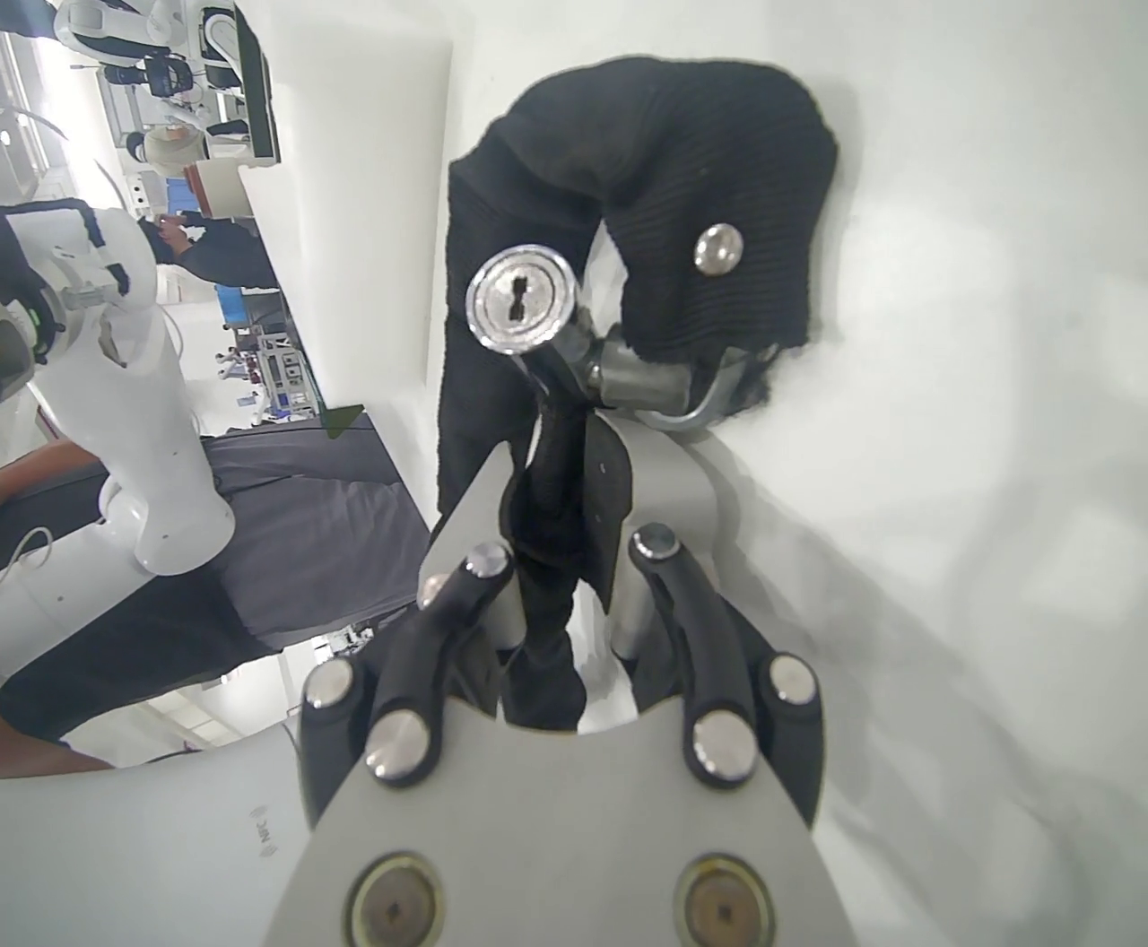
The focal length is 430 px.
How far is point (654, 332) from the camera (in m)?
0.084
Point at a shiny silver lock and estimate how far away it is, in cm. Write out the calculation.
Pixel: (524, 294)
Opposite edges: (479, 340), (562, 257)
Size in the image = sqrt((562 - 479)**2 + (340 - 257)**2) = 117 px
Physical size ~ 2.4 cm
Distance = focal length * physical size / size in the image = 430 * 2.4 / 117 = 8.8 cm
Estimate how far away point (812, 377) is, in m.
0.071
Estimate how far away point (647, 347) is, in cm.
8.8
